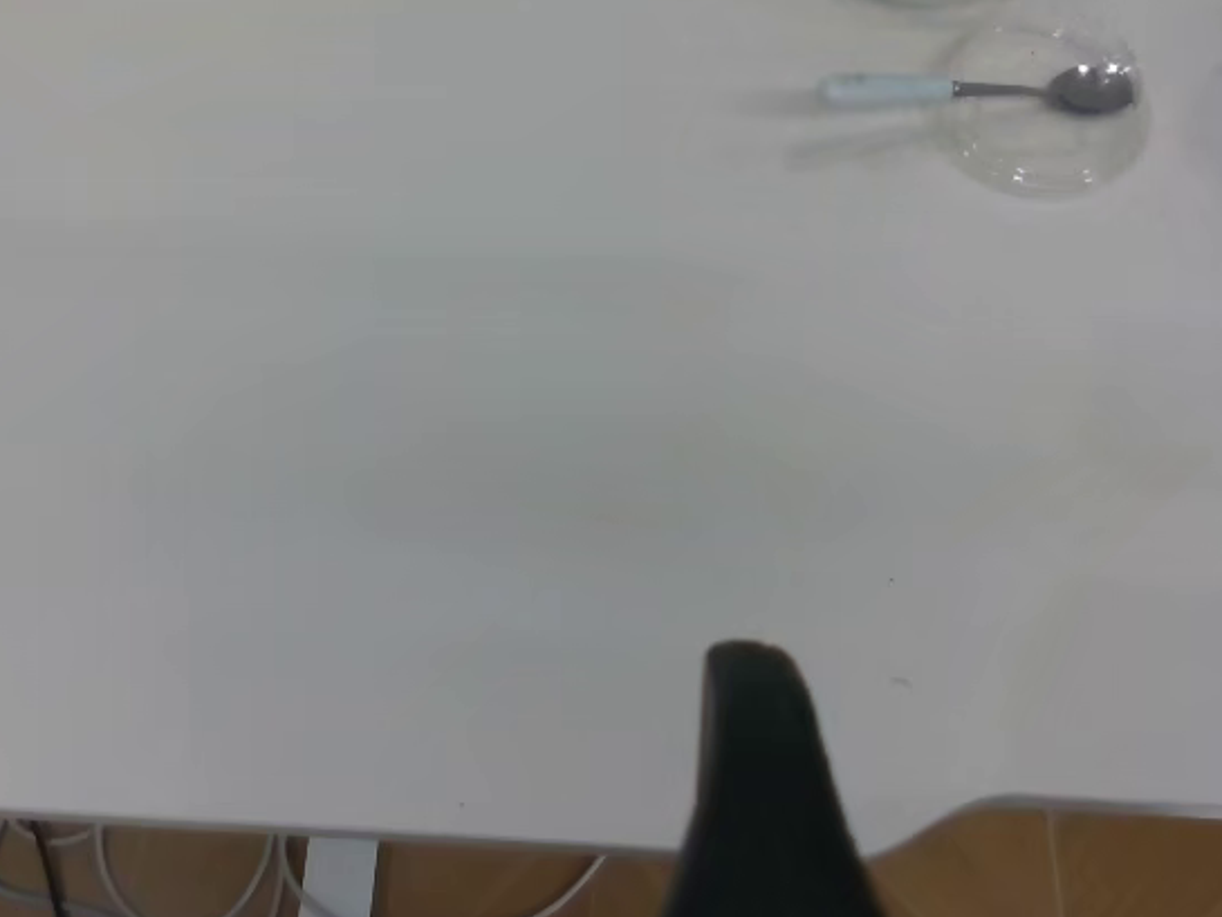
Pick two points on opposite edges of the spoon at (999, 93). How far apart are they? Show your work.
Actual size ≈ 12.5 cm
Endpoints: (826, 101), (1135, 88)
Size in pixels = √((1135 − 826)² + (101 − 88)²) = 309 px
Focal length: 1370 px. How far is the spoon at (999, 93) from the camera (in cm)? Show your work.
Distance = focal length × actual size / size in pixels = 1370 × 12.5 / 309 = 55.4 cm
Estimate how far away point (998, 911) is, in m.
1.300
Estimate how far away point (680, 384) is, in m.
0.518
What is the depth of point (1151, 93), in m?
0.569
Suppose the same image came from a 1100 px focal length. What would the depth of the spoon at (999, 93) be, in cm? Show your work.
Distance = focal length × actual size / size in pixels = 1100 × 12.5 / 309 = 44.5 cm
